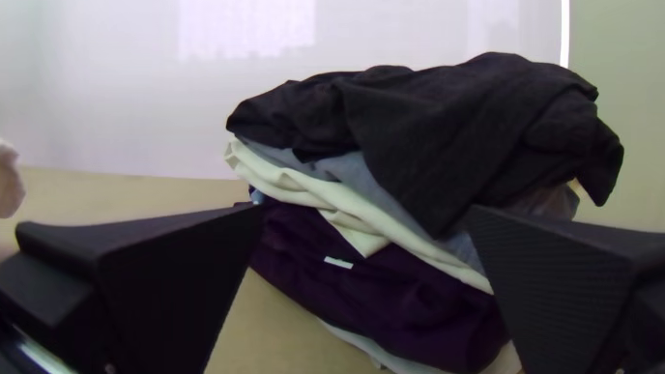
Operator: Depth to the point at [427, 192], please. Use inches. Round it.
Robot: 6 inches
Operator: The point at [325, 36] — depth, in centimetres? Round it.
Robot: 59 centimetres
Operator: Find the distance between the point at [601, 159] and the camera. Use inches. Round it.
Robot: 5 inches
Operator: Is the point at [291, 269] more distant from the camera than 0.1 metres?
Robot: yes
